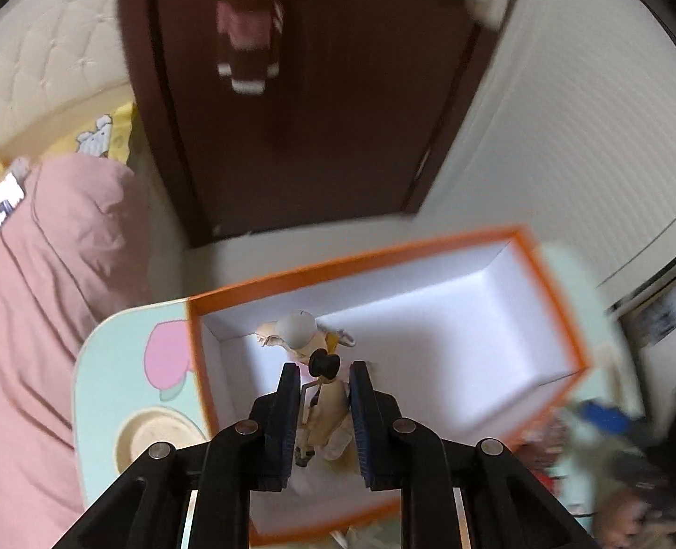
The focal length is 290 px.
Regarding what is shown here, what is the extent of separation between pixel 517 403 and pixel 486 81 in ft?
2.422

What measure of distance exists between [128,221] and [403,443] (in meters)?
0.496

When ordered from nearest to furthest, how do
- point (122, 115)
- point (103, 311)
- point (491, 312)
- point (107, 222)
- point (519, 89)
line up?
point (491, 312) → point (103, 311) → point (107, 222) → point (122, 115) → point (519, 89)

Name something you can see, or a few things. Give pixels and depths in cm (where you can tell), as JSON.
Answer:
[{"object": "pink quilt", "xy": [20, 329]}, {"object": "small cream figurine", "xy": [324, 400], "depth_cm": 11.1}, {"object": "orange box", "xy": [554, 303], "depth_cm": 17.0}]

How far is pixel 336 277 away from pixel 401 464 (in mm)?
111

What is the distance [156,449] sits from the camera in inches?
2.28

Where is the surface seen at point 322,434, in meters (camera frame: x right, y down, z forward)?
(-0.006, 0.066, 0.106)

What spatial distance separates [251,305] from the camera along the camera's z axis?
15.3cm

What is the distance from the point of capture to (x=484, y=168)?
68.8 centimetres

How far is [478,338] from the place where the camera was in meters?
0.209

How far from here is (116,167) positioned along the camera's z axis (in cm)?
36.0

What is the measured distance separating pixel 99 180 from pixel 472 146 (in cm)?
87.9

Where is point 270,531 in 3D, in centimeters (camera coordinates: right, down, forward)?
(-2.7, 10.8, 8.3)

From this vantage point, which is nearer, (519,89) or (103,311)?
(103,311)

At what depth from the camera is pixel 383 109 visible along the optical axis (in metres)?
0.614

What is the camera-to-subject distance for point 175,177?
23.58 inches

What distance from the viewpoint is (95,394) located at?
142mm

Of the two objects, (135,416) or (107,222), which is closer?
(135,416)
